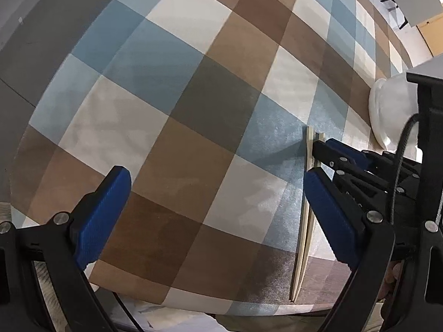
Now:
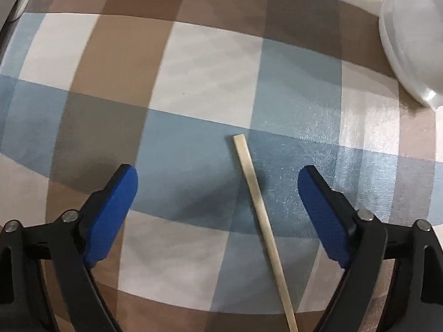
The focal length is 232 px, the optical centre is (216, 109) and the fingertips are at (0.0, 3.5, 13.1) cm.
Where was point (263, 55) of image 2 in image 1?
[317, 87]
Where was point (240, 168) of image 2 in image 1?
[305, 145]
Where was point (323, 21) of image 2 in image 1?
[345, 79]
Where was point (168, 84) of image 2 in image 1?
[272, 82]
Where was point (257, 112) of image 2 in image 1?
[311, 118]
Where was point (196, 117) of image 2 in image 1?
[284, 108]
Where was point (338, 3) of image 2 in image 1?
[353, 71]
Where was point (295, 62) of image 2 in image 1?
[330, 97]
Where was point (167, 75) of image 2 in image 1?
[273, 76]
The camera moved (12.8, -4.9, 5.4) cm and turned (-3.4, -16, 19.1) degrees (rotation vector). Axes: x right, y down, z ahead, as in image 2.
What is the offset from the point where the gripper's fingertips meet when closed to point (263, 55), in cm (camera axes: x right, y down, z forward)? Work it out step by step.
Same point in image 1: (317, 87)
Lens distortion: too large to triangulate
Estimated depth ≈ 14.8 cm
Right of the camera ≈ 3.1 cm
Down from the camera ≈ -3.6 cm
Offset = (right, down, depth) - fingertips = (3.1, -3.6, 14.8) - (0.0, 3.5, 13.1) = (3.1, -7.1, 1.7) cm
Between the fingers? no
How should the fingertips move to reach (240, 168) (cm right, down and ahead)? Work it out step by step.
Same point in image 1: (305, 145)
Lens distortion: small
With the camera's turn undone = (305, 145) rotated by (3.4, 16, -19.1) degrees = (395, 88)
Shift in x = 395 - 240 = 155 px
Pixels from centre = 395 - 216 = 179 px
Depth = (focal length · move right - pixels from centre · move ahead) / shift = (232 · 12.8 - 179 · 5.4) / 155 = (2969.6 - 966.6) / 155 = 2003 / 155 = 12.9 cm
Right of the camera = (x - centre x) · depth / focal length = (240 - 216) · 12.9 / 232 = 1.3 cm
Down from the camera = (y - centre y) · depth / focal length = (168 - 109) · 12.9 / 232 = 3.3 cm
Offset = (right, down, depth) - fingertips = (1.3, 3.3, 12.9) - (0.0, 3.5, 13.1) = (1.3, -0.2, -0.2) cm
Between the fingers? yes
